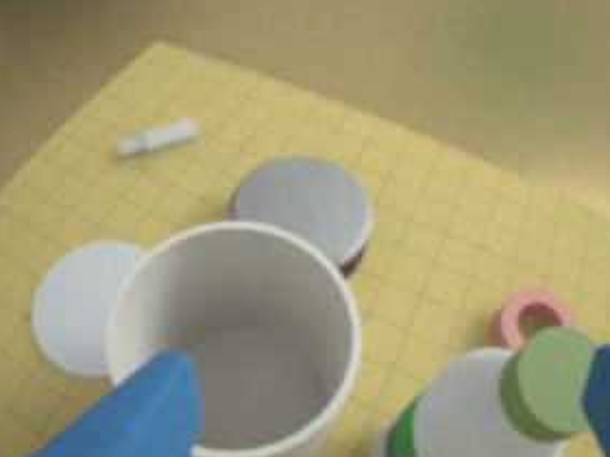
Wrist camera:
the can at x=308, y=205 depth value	286 millimetres
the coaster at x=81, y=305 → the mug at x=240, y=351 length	101 millimetres
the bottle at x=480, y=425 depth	128 millimetres
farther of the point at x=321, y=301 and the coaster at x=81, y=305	the coaster at x=81, y=305
